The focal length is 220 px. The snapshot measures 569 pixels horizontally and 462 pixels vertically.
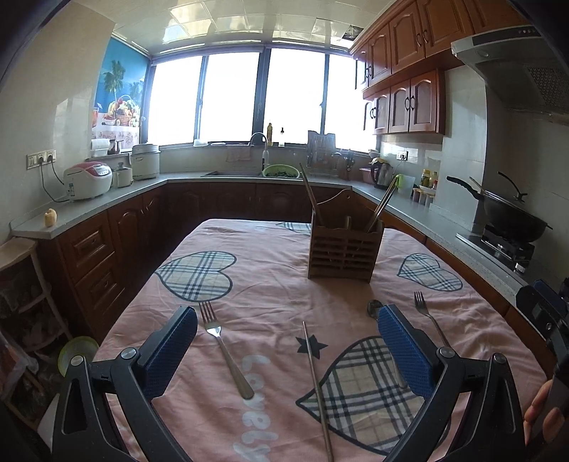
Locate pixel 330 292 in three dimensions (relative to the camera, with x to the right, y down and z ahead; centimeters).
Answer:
(8.5, 9.7, 41.7)

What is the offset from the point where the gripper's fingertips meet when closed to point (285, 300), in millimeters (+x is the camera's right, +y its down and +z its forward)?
(-4, 69, 254)

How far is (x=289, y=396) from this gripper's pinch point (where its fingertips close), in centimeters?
16.7

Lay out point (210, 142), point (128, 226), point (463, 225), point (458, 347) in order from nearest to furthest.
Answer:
point (458, 347) → point (463, 225) → point (128, 226) → point (210, 142)

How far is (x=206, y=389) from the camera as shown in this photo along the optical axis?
20.6 centimetres

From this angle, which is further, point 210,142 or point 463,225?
point 210,142

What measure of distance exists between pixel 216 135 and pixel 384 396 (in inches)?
94.87

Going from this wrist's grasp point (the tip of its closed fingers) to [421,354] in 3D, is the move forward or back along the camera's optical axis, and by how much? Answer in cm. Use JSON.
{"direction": "back", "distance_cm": 6.7}

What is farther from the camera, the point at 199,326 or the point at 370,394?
the point at 199,326

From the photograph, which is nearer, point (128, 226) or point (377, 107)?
point (128, 226)

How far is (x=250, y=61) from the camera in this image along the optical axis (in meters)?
1.70

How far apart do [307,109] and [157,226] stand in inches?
71.33

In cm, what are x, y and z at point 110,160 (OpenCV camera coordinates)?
(-144.2, -67.8, 125.3)

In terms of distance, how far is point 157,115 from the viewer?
1834 millimetres

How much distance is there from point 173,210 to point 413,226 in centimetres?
161.3

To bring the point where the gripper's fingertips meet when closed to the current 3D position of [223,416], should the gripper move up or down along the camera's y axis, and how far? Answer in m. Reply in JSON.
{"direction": "down", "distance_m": 0.155}

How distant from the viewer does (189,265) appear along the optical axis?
0.46 metres

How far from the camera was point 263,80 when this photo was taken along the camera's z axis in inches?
70.71

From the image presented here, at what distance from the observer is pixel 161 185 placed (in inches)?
54.64

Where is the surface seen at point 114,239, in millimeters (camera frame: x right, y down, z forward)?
(-917, -20, 896)

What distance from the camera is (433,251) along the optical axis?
0.68m

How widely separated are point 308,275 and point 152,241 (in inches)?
51.55

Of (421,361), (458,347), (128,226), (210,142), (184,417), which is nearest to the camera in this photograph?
(421,361)

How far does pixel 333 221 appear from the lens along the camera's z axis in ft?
1.54

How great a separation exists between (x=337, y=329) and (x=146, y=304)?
32.7 cm

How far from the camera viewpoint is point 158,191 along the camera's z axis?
1345mm

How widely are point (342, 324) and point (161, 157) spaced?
2.35m
